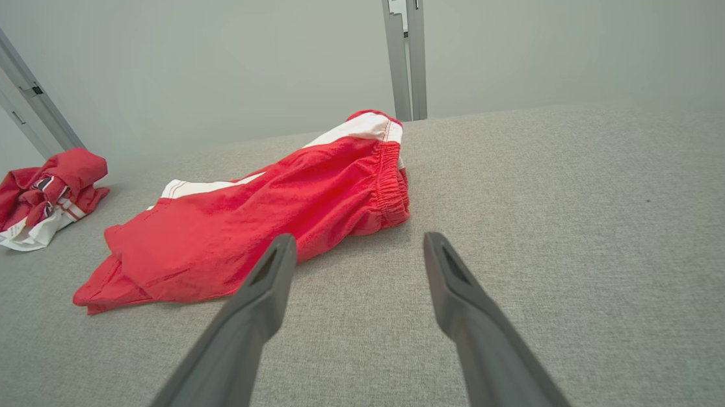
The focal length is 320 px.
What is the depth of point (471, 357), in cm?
7.2
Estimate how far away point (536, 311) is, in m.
0.207
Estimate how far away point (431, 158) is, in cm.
36.5
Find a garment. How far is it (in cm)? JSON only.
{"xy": [326, 196], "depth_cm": 27.6}
